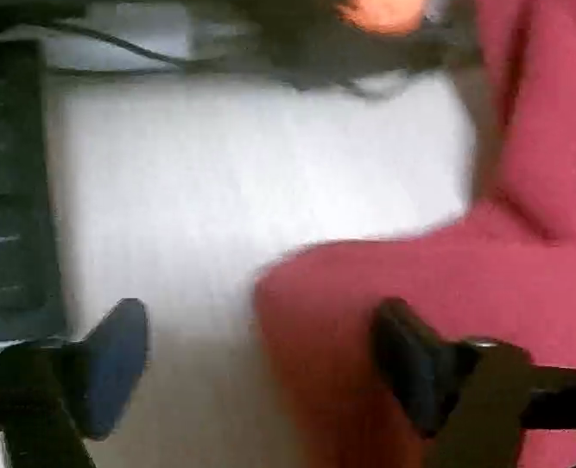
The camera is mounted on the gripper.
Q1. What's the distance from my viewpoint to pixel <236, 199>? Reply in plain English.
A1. About 11.5 inches from the camera.

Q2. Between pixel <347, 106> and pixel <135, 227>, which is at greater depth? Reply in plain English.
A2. It's pixel <347, 106>.

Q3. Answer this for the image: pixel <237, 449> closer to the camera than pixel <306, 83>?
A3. yes

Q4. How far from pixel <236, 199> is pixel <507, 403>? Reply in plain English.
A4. 8.5 inches or so.

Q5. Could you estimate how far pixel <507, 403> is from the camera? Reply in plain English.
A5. The camera is 3.4 inches from pixel <507, 403>.

